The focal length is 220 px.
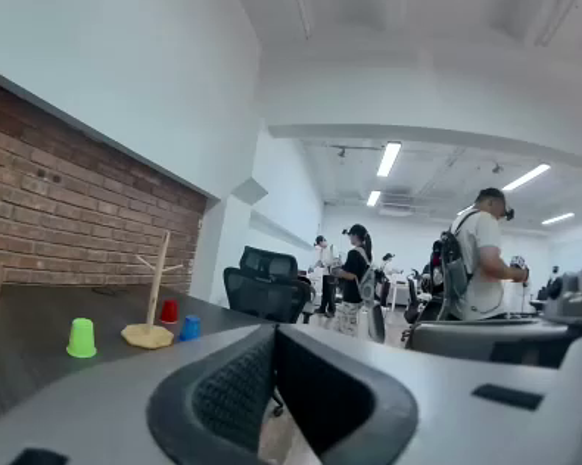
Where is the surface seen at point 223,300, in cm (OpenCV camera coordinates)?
(-53.6, 55.8, 170.7)

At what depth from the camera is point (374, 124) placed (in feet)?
5.099

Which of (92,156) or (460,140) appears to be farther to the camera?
(460,140)

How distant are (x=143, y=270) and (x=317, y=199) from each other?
453.9cm

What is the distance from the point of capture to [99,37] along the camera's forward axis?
19.71 inches

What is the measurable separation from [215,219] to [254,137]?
72.4 centimetres

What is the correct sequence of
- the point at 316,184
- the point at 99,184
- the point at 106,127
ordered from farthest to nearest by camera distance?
the point at 316,184 → the point at 99,184 → the point at 106,127

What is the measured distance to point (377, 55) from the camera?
1.606m

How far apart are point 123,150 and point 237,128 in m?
1.038

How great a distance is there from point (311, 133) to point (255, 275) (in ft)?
4.307

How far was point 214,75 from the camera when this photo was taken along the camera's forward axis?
1.262m

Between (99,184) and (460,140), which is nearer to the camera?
(99,184)

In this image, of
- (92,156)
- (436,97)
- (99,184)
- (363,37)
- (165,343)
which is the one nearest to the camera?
(165,343)

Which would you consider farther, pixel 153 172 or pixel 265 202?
pixel 265 202

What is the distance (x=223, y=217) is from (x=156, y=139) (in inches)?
30.24

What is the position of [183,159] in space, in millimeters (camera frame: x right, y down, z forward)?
(-632, -427, 1172)

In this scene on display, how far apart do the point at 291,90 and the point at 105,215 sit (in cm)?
173.9

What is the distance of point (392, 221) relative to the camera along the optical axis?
212.10 inches

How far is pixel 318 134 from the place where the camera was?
182.3 centimetres

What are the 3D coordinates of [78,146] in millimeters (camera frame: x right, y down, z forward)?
(-916, -360, 674)

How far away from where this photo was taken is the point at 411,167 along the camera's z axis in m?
4.017

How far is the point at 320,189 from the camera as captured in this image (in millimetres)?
5490

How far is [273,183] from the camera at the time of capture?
2.605 meters
